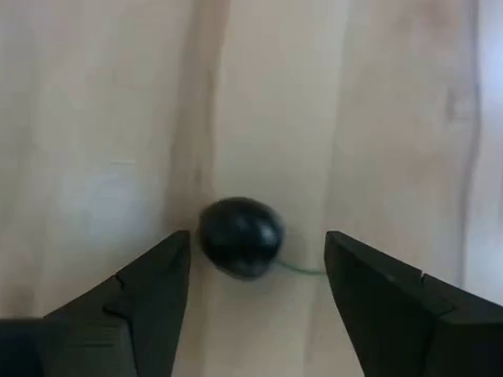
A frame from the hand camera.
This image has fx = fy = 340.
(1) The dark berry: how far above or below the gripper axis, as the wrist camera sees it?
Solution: up 0.3 in
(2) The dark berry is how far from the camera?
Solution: 4.0 in
